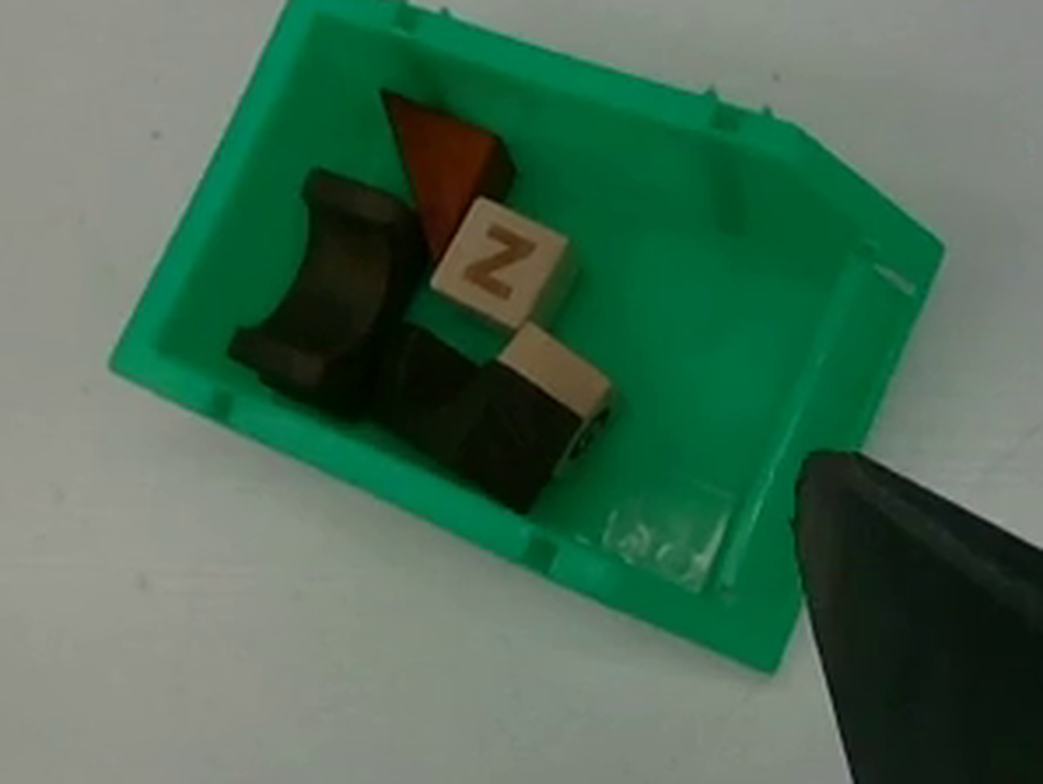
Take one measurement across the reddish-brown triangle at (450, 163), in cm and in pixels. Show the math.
Real span ≈ 3.0 cm
Opposite edges: (406, 177), (506, 147)
Span in pixels = sqrt((506 - 406)^2 + (177 - 147)^2) = 104 px
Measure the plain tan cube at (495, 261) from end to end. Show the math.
Real span ≈ 3.4 cm
Opposite edges: (455, 240), (560, 296)
Span in pixels = sqrt((560 - 455)^2 + (296 - 240)^2) = 119 px
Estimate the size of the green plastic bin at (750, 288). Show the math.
Real span ≈ 18.7 cm
Opposite edges: (222, 140), (858, 440)
Span in pixels = sqrt((858 - 222)^2 + (440 - 140)^2) = 703 px
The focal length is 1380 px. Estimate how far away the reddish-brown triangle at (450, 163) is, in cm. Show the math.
Distance = focal length * real span / span in pixels = 1380 * 3.0 / 104 = 39.8 cm
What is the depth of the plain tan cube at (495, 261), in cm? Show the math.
Distance = focal length * real span / span in pixels = 1380 * 3.4 / 119 = 39.4 cm
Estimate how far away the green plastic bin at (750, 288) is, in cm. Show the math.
Distance = focal length * real span / span in pixels = 1380 * 18.7 / 703 = 36.7 cm
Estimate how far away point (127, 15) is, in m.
0.472
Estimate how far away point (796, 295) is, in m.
0.384
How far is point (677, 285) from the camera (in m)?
0.395
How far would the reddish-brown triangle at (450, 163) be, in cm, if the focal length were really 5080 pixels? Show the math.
Distance = focal length * real span / span in pixels = 5080 * 3.0 / 104 = 146.5 cm
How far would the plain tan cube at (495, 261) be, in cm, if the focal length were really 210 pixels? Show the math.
Distance = focal length * real span / span in pixels = 210 * 3.4 / 119 = 6.0 cm
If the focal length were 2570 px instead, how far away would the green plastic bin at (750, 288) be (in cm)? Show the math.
Distance = focal length * real span / span in pixels = 2570 * 18.7 / 703 = 68.4 cm
